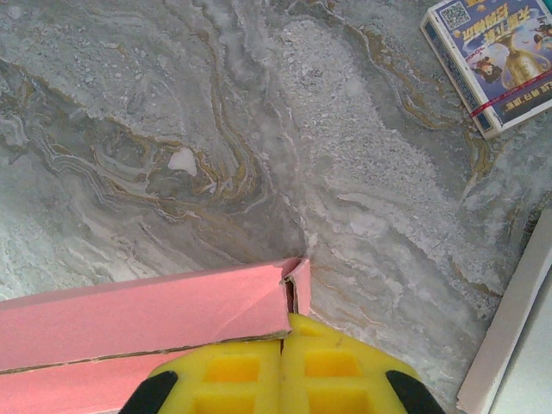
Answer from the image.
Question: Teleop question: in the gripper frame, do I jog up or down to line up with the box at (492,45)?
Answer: Up

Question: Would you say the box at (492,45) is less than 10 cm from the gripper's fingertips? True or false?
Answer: False

